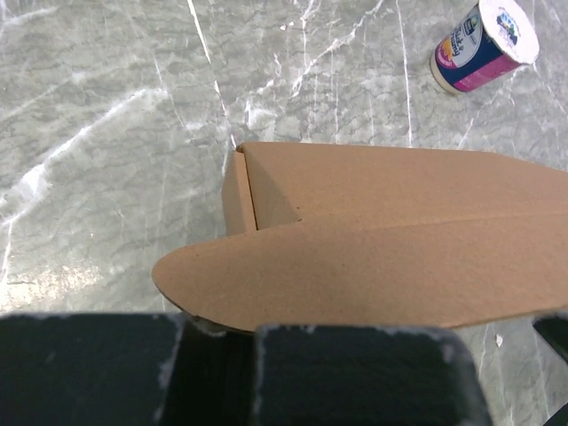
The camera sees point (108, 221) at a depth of 18.5 centimeters.
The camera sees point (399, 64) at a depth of 32.0 centimeters.
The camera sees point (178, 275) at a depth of 7.4 centimeters.
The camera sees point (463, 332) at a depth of 26.7 centimeters.
